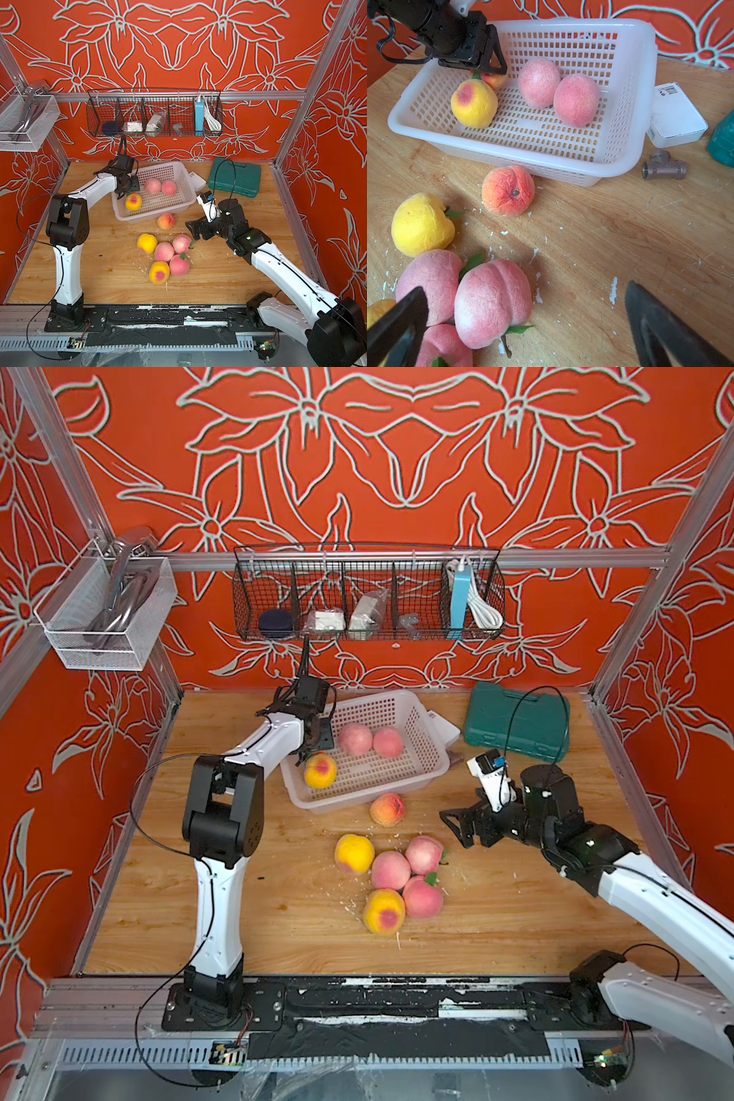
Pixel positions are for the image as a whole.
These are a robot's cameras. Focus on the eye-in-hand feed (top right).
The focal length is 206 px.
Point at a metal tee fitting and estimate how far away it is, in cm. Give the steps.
Pixel: (663, 166)
Edges: (664, 150), (664, 178)
Size in pixels = 178 − 150 = 28 px
Real size ≈ 3.7 cm
Depth = focal length × real size ÷ size in pixels = 206 × 3.7 ÷ 28 = 27.2 cm
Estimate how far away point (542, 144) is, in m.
0.36
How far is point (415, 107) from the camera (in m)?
0.34
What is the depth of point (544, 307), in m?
0.25
